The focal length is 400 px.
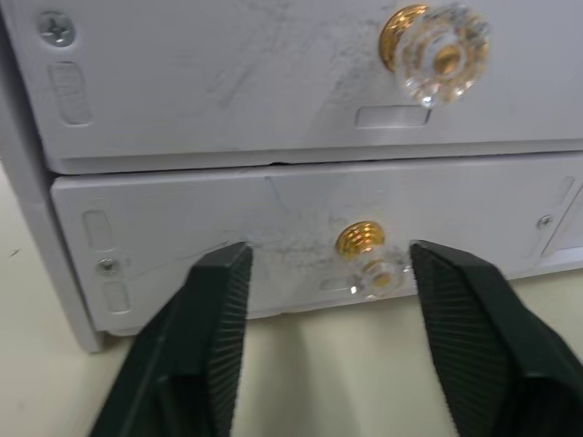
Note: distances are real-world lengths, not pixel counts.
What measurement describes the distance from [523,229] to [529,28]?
66 mm

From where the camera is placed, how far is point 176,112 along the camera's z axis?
0.281 ft

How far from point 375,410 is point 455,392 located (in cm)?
4.4

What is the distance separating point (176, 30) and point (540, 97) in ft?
0.306

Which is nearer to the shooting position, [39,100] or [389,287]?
[39,100]

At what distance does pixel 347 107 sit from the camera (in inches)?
3.69

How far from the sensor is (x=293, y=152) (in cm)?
9.9

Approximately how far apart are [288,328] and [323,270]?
0.024 metres

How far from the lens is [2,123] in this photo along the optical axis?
82 millimetres

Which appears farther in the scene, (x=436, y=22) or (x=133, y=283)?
(x=133, y=283)

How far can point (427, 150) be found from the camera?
0.107 m

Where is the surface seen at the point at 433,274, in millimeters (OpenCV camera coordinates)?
(30, 12, 84)

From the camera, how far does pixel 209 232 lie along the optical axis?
4.13 inches

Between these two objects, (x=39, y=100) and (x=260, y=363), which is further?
(x=260, y=363)

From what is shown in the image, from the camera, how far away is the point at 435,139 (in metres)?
0.103

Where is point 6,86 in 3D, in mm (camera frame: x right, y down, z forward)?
(-56, -26, 78)

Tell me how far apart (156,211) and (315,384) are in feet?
0.219

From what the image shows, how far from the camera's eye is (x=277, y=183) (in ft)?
0.331

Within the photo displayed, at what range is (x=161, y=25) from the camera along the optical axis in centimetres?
7.9

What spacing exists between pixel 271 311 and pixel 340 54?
8.1 cm

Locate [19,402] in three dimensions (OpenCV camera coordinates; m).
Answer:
(-0.072, 0.049, 0.107)
